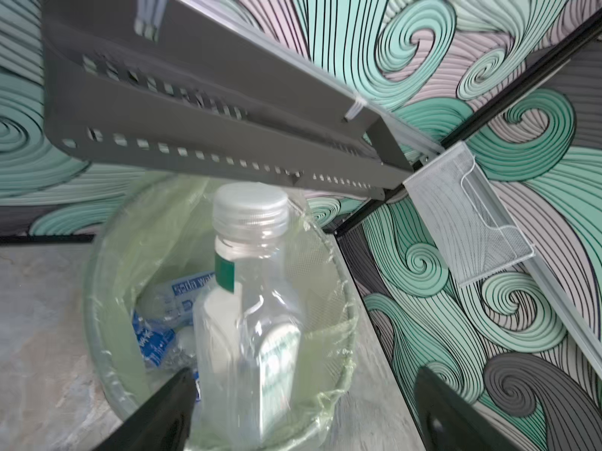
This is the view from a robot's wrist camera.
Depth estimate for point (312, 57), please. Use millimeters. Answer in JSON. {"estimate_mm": 342}
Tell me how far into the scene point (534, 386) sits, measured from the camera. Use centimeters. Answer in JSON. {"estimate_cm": 53.6}
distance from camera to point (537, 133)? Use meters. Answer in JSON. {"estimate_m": 0.532}
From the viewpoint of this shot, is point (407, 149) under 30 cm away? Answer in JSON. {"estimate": false}
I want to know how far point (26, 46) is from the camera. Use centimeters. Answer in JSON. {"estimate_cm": 23.9}
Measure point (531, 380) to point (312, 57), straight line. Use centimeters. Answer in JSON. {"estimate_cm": 74.8}
